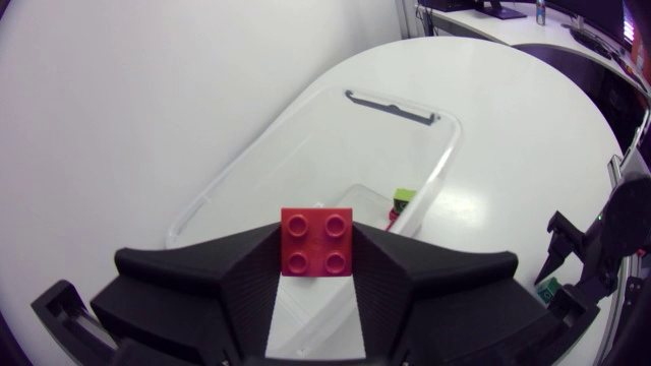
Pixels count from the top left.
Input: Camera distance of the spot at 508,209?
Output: About 10.3 in.
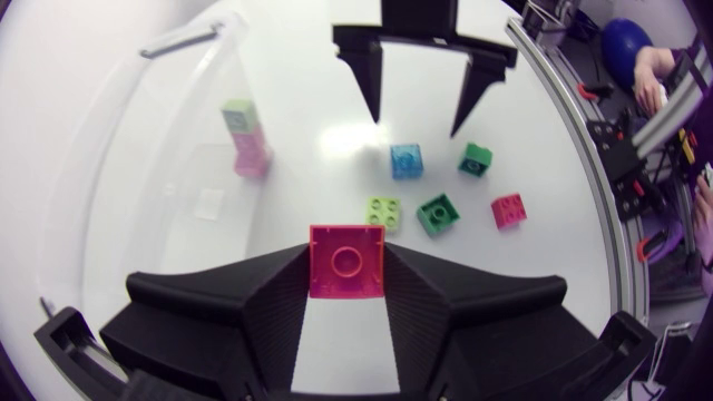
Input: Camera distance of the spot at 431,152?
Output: About 11.2 in.
